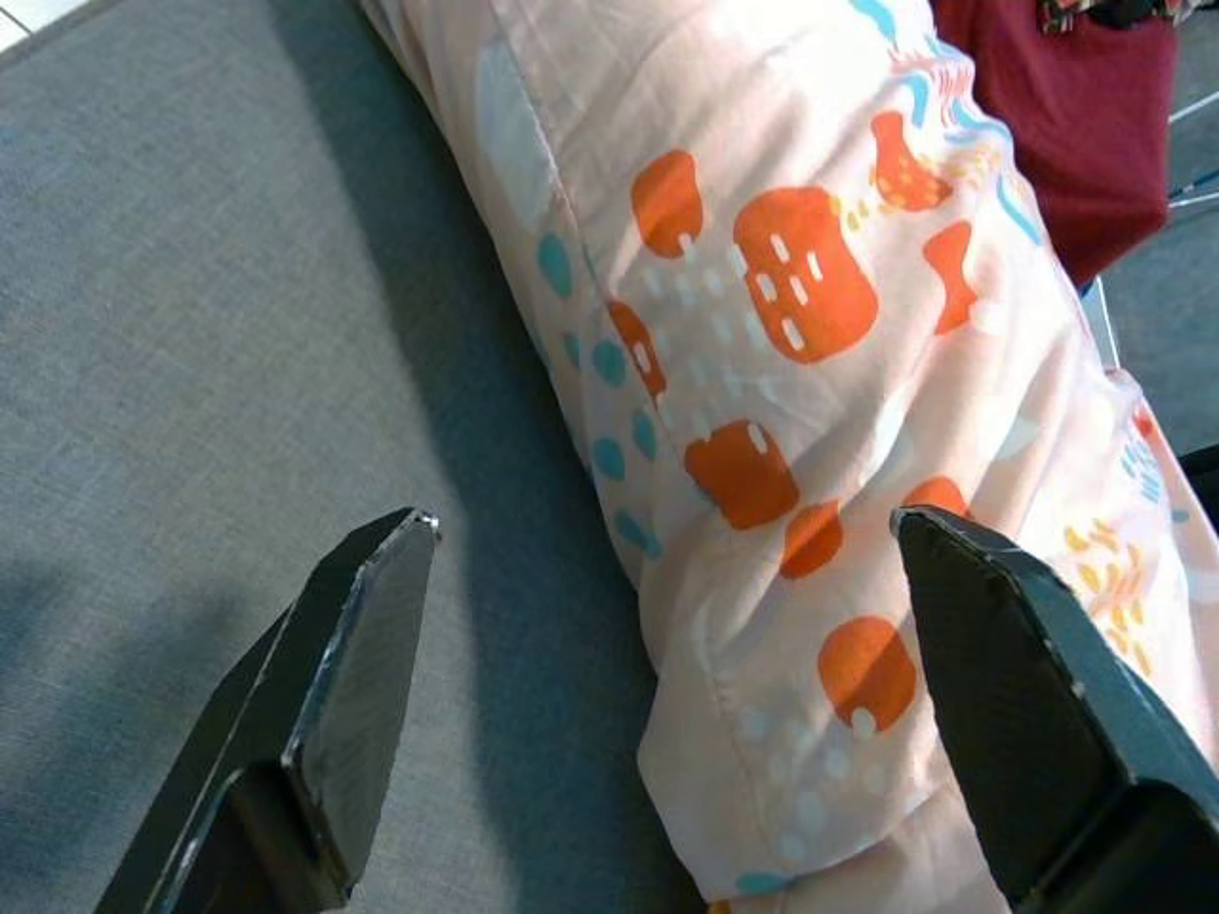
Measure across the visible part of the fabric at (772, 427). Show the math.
Physical size: about 15.9 cm
Edges: (598, 488), (1082, 319)
Size in the image = sqrt((1082 - 598)^2 + (488 - 319)^2) = 513 px
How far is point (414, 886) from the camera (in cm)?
18.6
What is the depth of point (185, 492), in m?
0.178
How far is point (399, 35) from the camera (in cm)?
26.0
